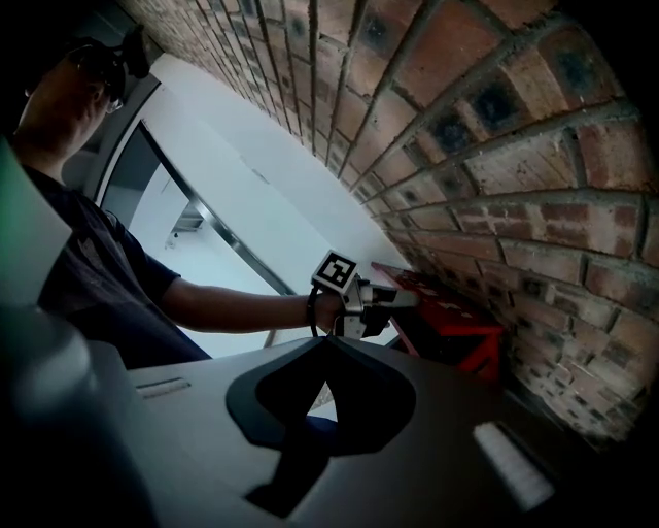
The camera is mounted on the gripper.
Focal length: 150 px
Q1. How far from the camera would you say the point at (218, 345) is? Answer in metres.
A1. 2.035 m.

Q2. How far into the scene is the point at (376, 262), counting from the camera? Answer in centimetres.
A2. 59.1 cm.

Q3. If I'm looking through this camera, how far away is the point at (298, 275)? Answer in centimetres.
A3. 77.1 cm.

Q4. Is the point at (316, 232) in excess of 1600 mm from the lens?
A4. No.

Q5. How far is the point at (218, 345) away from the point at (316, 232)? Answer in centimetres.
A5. 263.3 cm.

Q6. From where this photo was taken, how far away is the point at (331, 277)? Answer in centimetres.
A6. 25.0 cm.

